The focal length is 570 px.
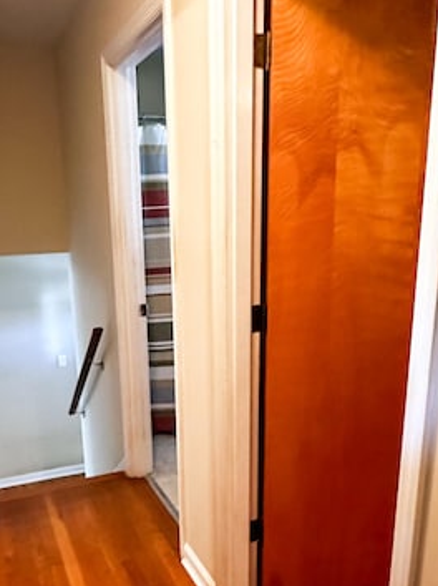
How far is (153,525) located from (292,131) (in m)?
1.79

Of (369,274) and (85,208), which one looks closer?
(369,274)

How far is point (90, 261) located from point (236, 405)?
1.97 m

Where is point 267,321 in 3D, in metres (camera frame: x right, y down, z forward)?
(0.14, 0.10, 1.76)

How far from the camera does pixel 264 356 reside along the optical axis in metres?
1.77

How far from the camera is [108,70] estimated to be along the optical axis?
2.65 metres

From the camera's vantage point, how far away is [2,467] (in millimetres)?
5271

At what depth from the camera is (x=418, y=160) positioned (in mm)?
1745

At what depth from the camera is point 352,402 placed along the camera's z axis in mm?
1832

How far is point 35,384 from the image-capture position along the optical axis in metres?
5.32

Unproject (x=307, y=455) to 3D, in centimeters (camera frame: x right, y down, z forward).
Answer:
(29, 55, 183)

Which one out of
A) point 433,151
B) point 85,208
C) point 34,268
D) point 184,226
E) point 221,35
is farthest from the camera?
point 34,268

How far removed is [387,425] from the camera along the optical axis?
1860mm

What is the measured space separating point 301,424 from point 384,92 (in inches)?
39.3

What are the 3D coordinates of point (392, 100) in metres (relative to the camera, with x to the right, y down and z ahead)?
(0.48, -0.51, 1.72)

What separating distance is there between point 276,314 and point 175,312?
0.50 metres

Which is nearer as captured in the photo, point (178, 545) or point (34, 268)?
point (178, 545)

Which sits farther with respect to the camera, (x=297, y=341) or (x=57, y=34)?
(x=57, y=34)

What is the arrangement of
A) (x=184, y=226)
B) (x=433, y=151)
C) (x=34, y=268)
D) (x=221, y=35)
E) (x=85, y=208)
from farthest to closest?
(x=34, y=268), (x=85, y=208), (x=184, y=226), (x=221, y=35), (x=433, y=151)

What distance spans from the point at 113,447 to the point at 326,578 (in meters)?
1.99

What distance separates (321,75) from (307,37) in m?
0.10

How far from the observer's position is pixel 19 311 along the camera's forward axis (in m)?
5.14

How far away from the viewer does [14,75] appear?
3.63m
